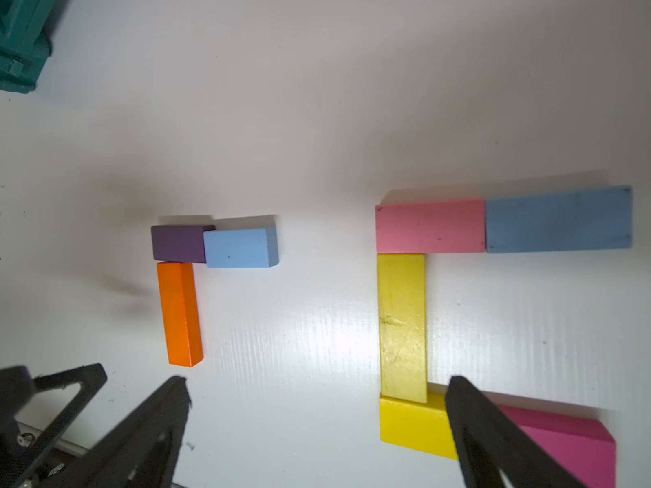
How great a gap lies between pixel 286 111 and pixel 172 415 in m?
0.185

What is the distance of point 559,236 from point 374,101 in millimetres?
127

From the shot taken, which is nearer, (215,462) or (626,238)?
(626,238)

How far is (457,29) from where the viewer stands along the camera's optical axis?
16.6 cm

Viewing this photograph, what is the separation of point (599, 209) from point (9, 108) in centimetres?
55.4

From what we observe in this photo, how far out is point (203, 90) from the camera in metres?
0.221

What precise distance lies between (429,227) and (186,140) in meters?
0.206

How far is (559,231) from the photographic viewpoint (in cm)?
14.7

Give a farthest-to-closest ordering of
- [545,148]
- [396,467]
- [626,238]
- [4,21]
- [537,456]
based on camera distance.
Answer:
[4,21], [396,467], [545,148], [626,238], [537,456]

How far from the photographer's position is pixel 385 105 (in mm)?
181

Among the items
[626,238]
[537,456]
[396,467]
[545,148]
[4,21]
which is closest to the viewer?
[537,456]

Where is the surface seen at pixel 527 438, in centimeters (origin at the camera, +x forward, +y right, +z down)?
(7.2, 5.0, 4.5)

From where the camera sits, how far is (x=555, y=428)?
0.160m

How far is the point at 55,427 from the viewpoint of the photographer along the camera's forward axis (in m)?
0.190

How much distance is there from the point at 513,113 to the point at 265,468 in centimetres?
30.7

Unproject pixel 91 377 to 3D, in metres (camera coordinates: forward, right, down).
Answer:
(0.198, -0.177, 0.094)

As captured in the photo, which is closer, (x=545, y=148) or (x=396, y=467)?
(x=545, y=148)

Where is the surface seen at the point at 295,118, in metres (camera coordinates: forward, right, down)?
(0.199, -0.023, -0.086)

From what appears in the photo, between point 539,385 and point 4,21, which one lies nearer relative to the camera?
point 539,385

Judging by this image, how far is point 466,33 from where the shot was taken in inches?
6.48

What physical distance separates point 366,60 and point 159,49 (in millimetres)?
185

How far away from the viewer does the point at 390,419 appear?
7.26 inches

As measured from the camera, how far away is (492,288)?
0.173 metres
